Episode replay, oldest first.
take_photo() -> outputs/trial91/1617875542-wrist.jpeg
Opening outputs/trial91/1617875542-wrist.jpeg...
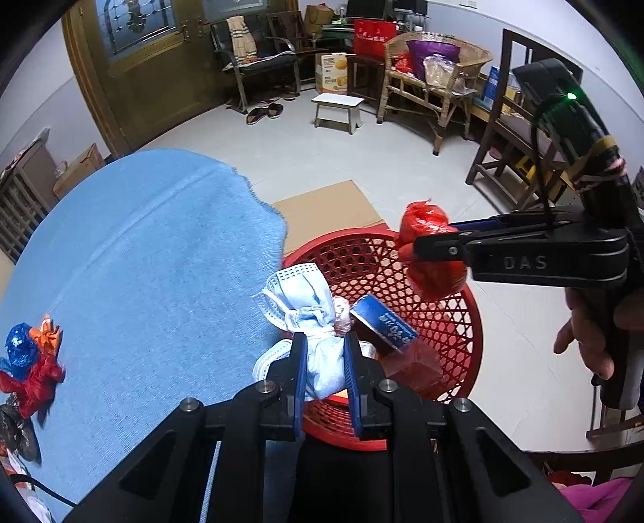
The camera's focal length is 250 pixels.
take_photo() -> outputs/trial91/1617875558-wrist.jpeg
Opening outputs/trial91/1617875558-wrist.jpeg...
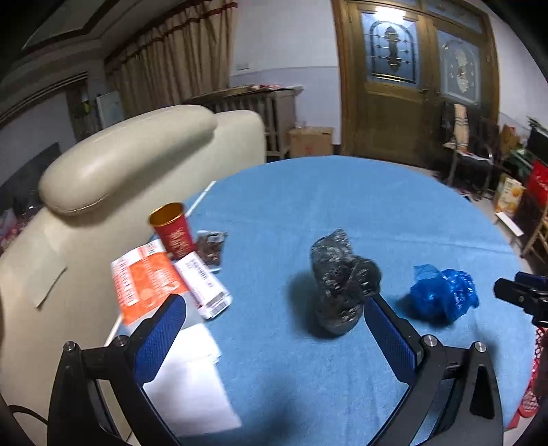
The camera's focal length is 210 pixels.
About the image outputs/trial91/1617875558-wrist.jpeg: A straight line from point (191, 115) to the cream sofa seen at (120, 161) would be 0.25 metres long.
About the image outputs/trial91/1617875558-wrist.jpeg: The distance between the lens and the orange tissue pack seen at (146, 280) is 0.20 metres.
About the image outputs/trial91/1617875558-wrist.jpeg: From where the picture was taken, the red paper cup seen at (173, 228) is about 0.30 metres away.
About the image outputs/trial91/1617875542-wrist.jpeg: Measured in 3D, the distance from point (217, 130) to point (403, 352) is 2.01 metres.
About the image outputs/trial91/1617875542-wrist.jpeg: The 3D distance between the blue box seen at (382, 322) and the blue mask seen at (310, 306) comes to 0.19 metres.
